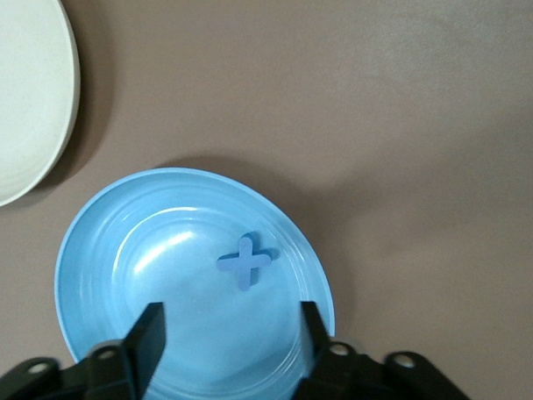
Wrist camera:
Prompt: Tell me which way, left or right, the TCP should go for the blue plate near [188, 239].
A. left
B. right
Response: A

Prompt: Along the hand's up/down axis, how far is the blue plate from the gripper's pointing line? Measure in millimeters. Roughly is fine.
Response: up: 16 mm

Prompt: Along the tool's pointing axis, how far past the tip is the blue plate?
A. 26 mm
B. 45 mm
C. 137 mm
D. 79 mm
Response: D

